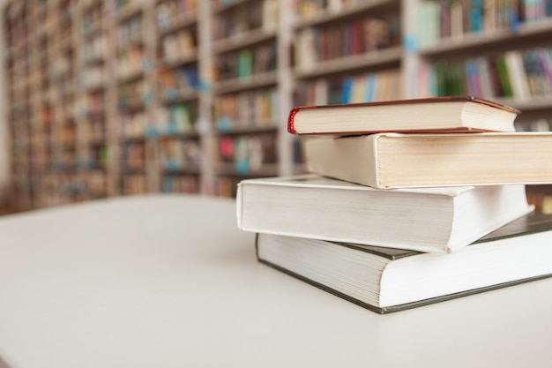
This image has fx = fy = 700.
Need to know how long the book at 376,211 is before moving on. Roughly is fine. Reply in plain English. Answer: It's 206 mm long.
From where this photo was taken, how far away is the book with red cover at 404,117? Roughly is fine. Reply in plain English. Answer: The depth is 476 mm.
